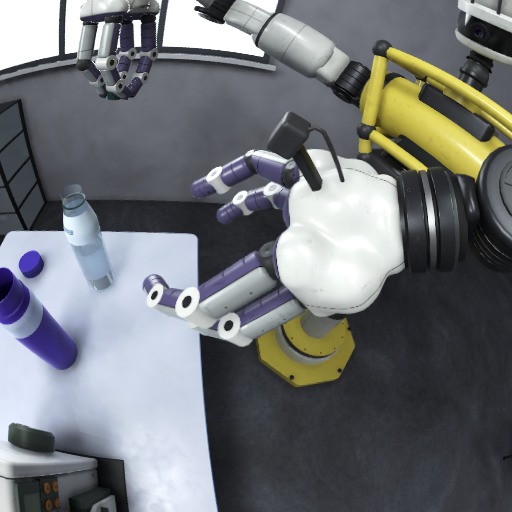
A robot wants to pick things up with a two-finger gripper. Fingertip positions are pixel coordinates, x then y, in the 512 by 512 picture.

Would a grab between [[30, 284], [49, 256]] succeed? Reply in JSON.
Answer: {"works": false, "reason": "slips"}

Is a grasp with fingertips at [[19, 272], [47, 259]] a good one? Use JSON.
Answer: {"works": true}

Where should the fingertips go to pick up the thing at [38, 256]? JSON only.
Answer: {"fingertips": [[19, 276], [45, 256]]}

